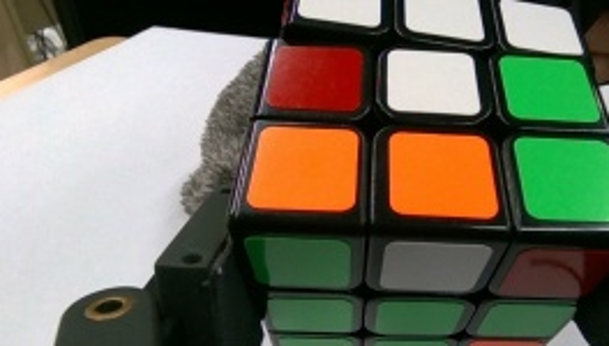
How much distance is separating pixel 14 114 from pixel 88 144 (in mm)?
97

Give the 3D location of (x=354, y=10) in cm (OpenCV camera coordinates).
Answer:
(1.0, -3.1, 9.8)

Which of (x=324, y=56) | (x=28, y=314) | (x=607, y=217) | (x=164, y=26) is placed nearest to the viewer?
(x=607, y=217)

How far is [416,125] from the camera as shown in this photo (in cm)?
8.2

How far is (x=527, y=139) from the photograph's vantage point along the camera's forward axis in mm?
80

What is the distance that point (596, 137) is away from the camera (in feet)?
0.265

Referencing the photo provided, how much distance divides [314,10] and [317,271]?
50 millimetres

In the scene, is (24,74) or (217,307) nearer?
(217,307)

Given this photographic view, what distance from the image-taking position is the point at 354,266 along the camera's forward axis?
0.258 ft

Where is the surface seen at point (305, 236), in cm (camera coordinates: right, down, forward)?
(0.0, 0.9, 7.4)

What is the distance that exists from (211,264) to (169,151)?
0.298m

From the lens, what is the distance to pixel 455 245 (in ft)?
0.239

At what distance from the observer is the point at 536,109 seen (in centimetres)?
8.3

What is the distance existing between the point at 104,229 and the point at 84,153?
3.77 inches

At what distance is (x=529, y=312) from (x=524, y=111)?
0.118 ft

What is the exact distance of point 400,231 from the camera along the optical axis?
72 mm

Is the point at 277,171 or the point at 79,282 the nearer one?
the point at 277,171

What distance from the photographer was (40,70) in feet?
1.823

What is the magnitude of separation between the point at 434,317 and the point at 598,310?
28 mm

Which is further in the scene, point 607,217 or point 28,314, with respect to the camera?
point 28,314

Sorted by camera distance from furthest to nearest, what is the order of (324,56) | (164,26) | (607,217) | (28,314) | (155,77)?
(164,26), (155,77), (28,314), (324,56), (607,217)

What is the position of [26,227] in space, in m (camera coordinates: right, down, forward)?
(-0.155, 0.031, 0.296)

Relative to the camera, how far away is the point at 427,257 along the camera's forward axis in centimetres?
7.6
